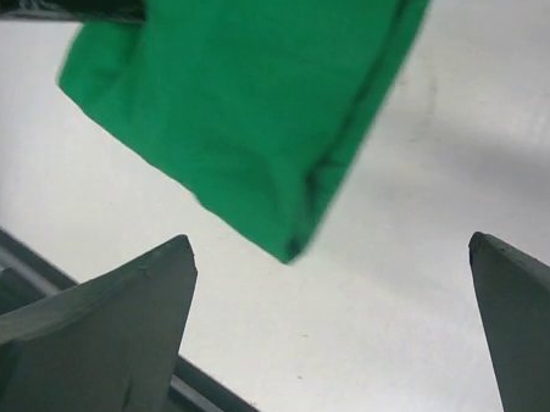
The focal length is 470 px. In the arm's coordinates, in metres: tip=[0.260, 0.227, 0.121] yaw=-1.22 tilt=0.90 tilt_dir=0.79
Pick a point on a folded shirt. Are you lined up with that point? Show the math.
Folded shirt: pixel (265, 50)
Spot straight below the gripper: (430, 208)
Error right in the image ~ -0.093 m
Error up in the image ~ 0.086 m
Image right, in the arm's axes = (cos(yaw), sin(yaw)) = (cos(-1.22), sin(-1.22)) = (0.344, -0.939)
Image up, in the arm's axes = (-sin(yaw), cos(yaw)) = (0.939, 0.344)
Move = error right * image right + error up * image up = -0.093 * (0.344, -0.939) + 0.086 * (0.939, 0.344) = (0.049, 0.117) m
New position = tip + move = (0.260, 0.227) + (0.049, 0.117) = (0.309, 0.344) m
Length of the move = sqrt(0.049**2 + 0.117**2) = 0.127 m
Lined up (within 0.02 m)? 0.127 >= 0.02, so no
